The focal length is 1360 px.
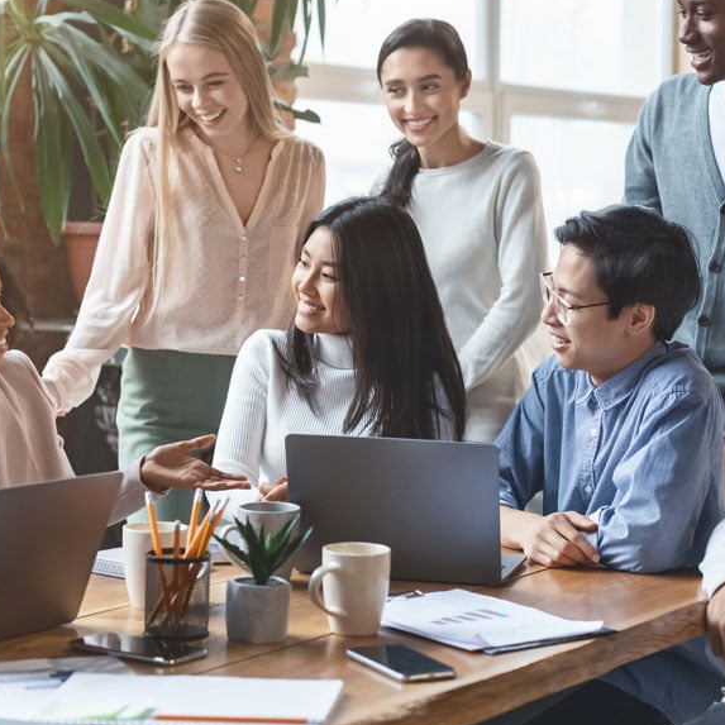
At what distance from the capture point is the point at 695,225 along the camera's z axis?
2485 mm

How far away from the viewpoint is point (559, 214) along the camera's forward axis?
6303 mm

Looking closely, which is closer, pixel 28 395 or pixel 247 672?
pixel 247 672

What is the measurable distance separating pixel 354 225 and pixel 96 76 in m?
1.38

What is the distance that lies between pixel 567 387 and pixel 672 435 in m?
0.23

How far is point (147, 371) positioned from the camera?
273 cm

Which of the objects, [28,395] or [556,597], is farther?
[28,395]

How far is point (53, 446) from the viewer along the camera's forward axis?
6.88 feet

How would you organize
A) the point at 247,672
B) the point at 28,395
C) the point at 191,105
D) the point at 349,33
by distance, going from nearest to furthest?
the point at 247,672 → the point at 28,395 → the point at 191,105 → the point at 349,33

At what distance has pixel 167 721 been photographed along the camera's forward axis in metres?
1.24

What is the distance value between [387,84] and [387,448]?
137 cm

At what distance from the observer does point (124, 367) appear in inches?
111

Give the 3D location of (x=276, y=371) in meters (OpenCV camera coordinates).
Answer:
(-0.14, 0.01, 2.24)

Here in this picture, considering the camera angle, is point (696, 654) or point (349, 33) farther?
point (349, 33)

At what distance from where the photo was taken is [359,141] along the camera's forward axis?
514 centimetres

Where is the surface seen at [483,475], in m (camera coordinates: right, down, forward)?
(0.15, 0.14, 1.68)

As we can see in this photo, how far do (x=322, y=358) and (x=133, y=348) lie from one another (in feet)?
2.07

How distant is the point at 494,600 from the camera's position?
1.68m

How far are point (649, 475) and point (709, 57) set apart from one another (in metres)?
0.91

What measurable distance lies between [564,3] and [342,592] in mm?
5096

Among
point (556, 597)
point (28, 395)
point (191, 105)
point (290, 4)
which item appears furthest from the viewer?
point (290, 4)

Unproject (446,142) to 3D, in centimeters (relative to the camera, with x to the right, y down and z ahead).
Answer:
(18, -47, 291)

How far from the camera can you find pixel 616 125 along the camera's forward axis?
21.5ft
